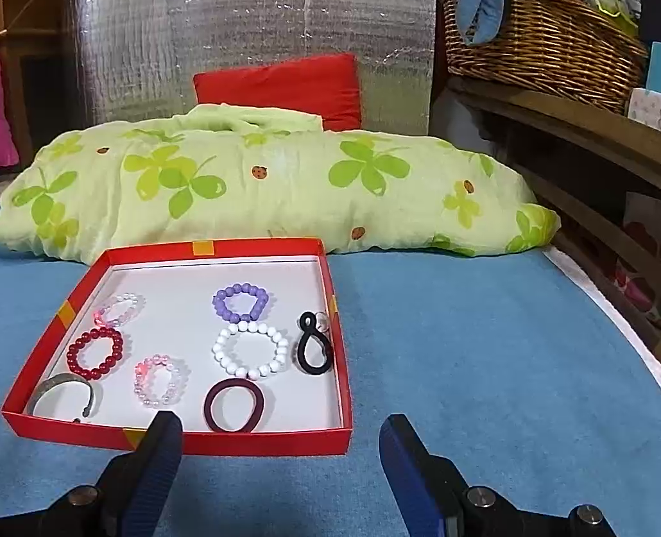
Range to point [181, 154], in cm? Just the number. 48.0
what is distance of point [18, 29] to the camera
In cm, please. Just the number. 62.0
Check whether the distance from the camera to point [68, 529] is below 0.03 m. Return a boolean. false
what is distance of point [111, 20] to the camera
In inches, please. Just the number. 31.2
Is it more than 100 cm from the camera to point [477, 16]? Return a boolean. false
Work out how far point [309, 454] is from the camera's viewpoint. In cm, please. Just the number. 24.2
